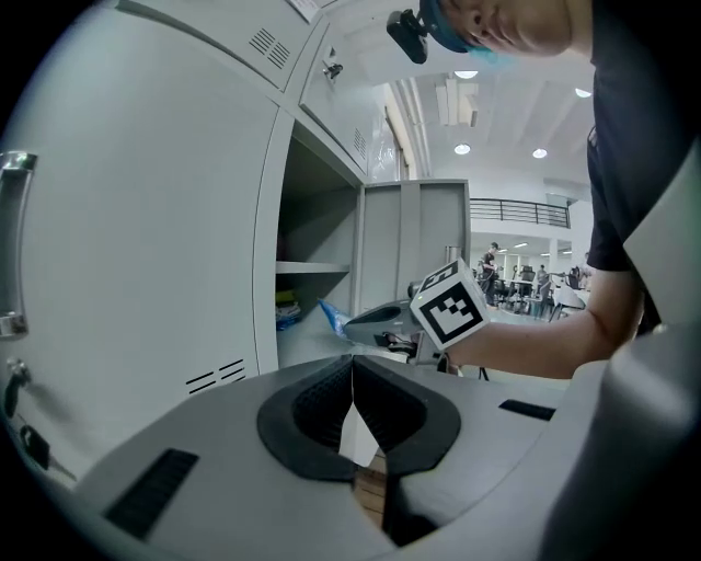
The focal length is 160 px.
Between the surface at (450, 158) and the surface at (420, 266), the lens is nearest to the surface at (420, 266).
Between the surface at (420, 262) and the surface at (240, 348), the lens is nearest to the surface at (240, 348).
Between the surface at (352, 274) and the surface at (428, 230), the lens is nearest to the surface at (428, 230).
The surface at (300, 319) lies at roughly 584 mm from the camera.
